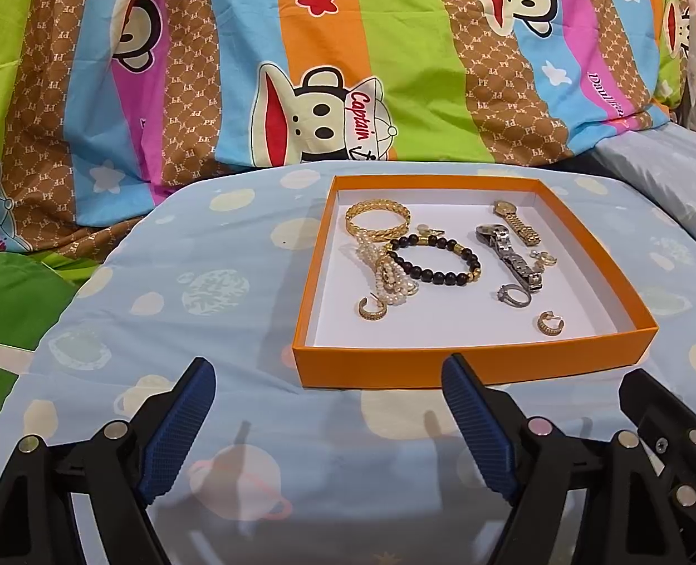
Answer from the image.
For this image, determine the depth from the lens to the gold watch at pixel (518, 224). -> The camera is 11.0 in from the gold watch at pixel (518, 224).
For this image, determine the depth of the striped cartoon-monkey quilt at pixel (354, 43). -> The camera is 17.2 in from the striped cartoon-monkey quilt at pixel (354, 43).
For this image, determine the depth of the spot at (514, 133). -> The camera is 17.5 in from the spot at (514, 133).
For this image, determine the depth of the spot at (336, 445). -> The camera is 5.9 in from the spot at (336, 445).
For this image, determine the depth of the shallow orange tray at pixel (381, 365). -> The camera is 6.3 in from the shallow orange tray at pixel (381, 365).
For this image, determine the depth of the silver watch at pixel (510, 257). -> The camera is 9.4 in from the silver watch at pixel (510, 257).
